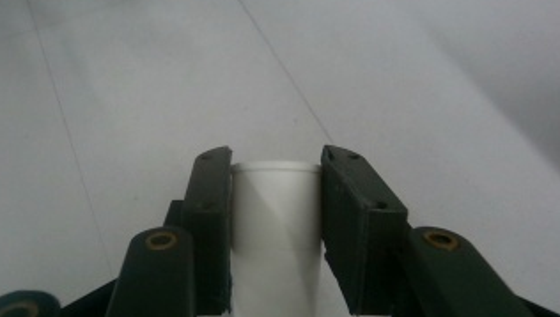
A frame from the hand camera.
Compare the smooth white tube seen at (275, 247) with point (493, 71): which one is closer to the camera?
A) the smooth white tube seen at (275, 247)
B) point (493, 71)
A
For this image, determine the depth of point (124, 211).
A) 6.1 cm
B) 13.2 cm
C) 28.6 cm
B
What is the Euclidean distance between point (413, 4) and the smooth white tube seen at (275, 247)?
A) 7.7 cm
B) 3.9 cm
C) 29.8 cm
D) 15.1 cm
D
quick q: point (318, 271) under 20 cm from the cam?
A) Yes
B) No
A
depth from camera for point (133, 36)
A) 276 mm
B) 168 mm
B
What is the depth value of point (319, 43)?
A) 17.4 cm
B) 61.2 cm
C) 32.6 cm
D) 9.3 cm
A
